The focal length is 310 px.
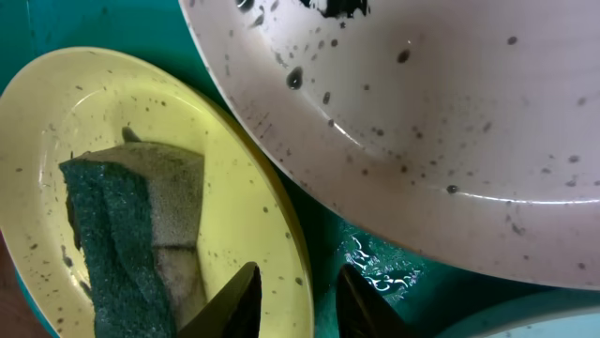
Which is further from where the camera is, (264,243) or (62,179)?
(62,179)

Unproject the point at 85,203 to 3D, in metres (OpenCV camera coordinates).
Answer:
(-0.080, 0.013, 0.114)

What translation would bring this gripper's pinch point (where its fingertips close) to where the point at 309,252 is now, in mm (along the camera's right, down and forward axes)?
(5, -1, 28)

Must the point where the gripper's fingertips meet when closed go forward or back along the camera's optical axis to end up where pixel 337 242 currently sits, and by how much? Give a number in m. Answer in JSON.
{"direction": "forward", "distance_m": 0.022}

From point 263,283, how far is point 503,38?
0.394ft

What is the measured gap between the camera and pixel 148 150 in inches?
4.84

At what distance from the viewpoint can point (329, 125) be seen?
0.330 feet

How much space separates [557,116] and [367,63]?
0.05 m

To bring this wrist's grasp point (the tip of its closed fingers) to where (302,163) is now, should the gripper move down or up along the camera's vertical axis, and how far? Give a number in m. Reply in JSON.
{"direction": "up", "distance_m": 0.036}

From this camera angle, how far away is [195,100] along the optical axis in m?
0.12

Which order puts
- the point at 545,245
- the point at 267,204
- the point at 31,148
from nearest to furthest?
the point at 545,245
the point at 267,204
the point at 31,148

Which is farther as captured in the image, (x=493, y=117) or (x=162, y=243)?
(x=162, y=243)

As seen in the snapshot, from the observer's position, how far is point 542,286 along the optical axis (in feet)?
0.31

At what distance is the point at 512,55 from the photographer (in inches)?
3.14

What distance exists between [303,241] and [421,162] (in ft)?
0.17

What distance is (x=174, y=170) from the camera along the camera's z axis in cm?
11.9

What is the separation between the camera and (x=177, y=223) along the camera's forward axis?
0.13 meters

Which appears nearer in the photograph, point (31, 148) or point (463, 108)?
point (463, 108)

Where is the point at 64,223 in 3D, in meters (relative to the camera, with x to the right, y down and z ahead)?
(-0.138, 0.033, 0.178)

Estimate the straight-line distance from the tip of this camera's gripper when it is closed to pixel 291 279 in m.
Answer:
0.03

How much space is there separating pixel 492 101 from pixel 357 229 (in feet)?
0.20

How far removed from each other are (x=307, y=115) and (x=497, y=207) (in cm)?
6.3

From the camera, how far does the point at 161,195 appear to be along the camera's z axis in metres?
0.12

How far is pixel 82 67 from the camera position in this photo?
126mm

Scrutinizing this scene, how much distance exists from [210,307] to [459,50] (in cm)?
9.1

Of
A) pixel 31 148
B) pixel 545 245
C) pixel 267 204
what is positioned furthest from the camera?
pixel 31 148

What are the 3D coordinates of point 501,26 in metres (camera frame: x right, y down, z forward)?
(0.053, -0.037, 0.079)
